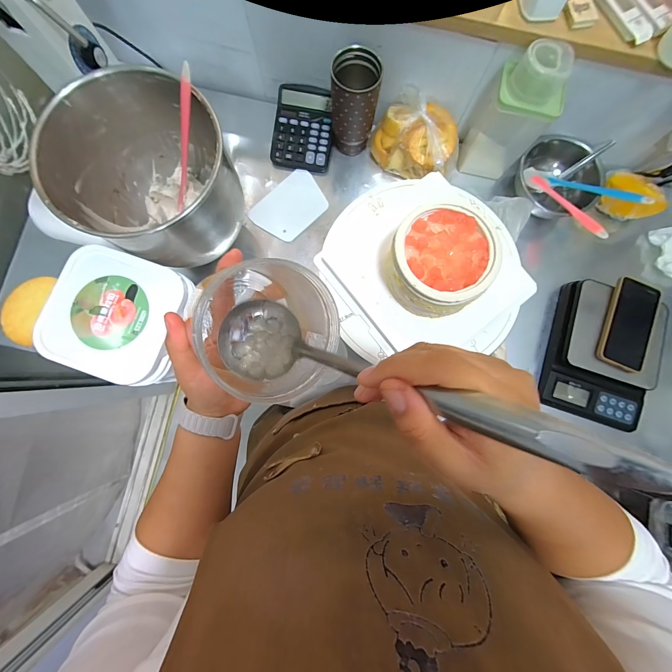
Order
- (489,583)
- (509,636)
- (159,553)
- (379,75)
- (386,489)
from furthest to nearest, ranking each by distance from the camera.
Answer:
(379,75) > (159,553) > (386,489) > (489,583) > (509,636)

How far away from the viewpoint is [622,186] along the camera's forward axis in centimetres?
57.5

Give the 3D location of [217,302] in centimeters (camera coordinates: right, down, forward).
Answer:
(-11.1, -3.1, 27.2)

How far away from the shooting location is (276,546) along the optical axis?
0.185 m

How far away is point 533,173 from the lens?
0.602 m

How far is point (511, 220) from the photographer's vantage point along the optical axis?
0.486 m

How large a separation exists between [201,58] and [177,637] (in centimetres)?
83.5

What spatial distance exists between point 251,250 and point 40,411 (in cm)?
83.2

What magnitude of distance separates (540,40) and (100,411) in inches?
58.33

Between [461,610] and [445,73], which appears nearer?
[461,610]

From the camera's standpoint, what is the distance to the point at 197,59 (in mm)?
573

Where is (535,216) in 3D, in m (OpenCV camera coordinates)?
(0.424, -0.254, 0.619)

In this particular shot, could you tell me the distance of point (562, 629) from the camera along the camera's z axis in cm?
16.5

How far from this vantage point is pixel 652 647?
18.7 cm

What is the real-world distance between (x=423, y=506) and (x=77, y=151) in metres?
0.613

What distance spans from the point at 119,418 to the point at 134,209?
0.965m

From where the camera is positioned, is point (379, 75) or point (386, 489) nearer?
point (386, 489)

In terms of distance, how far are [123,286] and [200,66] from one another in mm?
508

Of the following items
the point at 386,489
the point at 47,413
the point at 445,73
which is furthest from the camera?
the point at 47,413

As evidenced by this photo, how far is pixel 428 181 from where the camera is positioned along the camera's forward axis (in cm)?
43.6

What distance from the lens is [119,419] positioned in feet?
3.741

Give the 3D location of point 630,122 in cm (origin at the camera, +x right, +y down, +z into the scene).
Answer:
(53.0, -38.4, 52.4)
